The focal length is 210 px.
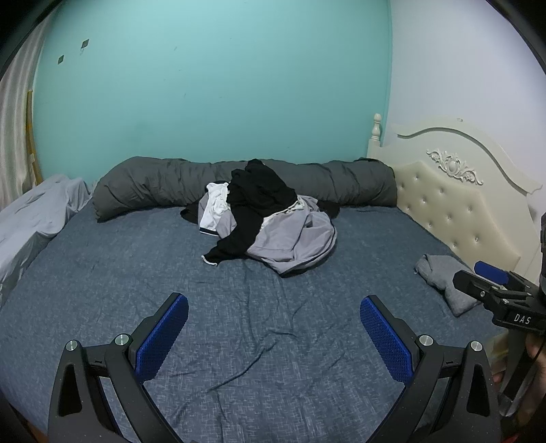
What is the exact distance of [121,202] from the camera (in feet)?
2.714

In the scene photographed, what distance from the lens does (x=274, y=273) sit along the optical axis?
0.677 m

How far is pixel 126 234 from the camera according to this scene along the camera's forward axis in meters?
0.748

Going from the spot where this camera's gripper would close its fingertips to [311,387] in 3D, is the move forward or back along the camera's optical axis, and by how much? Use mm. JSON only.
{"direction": "forward", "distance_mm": 230}

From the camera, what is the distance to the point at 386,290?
2.036 feet

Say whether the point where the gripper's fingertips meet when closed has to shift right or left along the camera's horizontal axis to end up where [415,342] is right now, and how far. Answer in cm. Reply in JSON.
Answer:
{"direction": "right", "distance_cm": 5.8}

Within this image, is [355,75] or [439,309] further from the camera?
[355,75]

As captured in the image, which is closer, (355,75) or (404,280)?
(404,280)

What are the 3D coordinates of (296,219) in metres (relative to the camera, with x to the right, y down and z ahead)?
(0.088, -0.049, 0.818)

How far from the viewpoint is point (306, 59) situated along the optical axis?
1.006m

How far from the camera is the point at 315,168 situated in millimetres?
1179

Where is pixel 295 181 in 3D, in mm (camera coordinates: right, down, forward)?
(115, -268, 1101)

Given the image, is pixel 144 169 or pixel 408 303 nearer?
pixel 408 303

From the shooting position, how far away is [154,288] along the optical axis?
0.546 meters

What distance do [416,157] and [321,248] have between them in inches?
33.10

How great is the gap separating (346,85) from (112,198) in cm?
157.1

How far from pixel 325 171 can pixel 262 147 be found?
1.421 ft

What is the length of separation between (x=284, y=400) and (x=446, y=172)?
1151 millimetres

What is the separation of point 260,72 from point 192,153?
2.204 feet

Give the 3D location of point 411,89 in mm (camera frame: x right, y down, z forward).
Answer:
(914, -943, 923)

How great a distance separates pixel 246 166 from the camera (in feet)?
3.508

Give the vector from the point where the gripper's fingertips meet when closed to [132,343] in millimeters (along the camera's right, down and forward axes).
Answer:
(-55, 9, -71)

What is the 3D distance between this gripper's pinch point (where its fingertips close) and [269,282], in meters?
0.524

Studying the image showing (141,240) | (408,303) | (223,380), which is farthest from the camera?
(141,240)

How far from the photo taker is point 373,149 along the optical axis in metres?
1.352

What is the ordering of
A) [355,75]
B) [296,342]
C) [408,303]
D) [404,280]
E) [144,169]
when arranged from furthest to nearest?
1. [355,75]
2. [144,169]
3. [404,280]
4. [408,303]
5. [296,342]

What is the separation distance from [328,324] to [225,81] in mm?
1344
